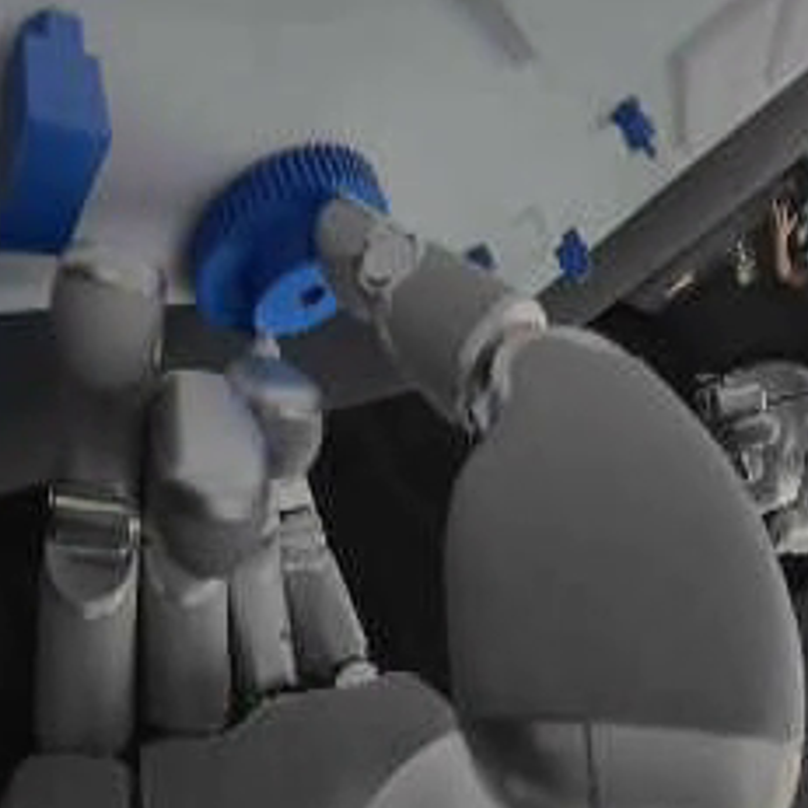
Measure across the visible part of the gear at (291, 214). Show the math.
Real span ≈ 5.1 cm
Edge pixels: (234, 330), (328, 143)
Span in pixels = √((328 - 234)² + (330 - 143)²) = 209 px
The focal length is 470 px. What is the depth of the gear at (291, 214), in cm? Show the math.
Distance = focal length × real span / span in pixels = 470 × 5.1 / 209 = 11.5 cm
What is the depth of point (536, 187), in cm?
19.6
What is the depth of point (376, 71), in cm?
10.1
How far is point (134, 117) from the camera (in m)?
0.079
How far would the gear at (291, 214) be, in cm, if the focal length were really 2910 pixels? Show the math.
Distance = focal length × real span / span in pixels = 2910 × 5.1 / 209 = 71.0 cm
